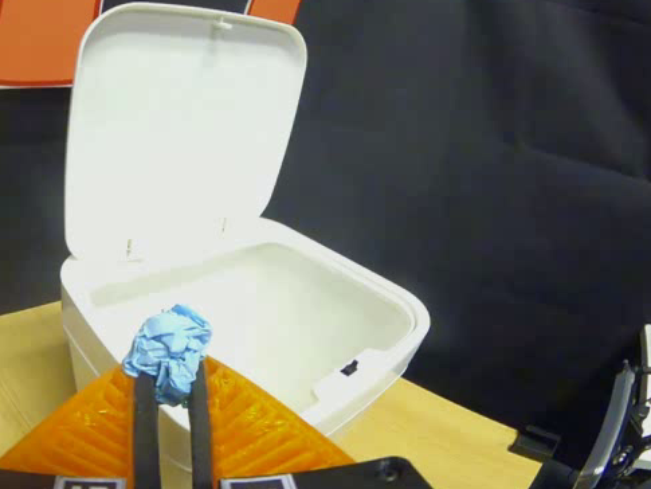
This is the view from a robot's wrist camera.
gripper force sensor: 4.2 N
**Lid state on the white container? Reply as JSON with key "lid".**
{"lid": "open"}

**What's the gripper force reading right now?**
4.2 N

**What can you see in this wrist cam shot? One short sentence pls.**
A white container with a lid, a crumpled light blue wad, orange and black gripper parts, a wooden surface, a dark backdrop and some metallic hardware at the right edge.

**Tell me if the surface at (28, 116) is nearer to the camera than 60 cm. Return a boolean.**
true

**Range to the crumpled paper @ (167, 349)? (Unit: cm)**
12.3

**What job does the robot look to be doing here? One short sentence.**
It seems to be dropping a crumpled blue wad into the white bin.

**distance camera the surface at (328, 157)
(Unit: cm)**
71.2

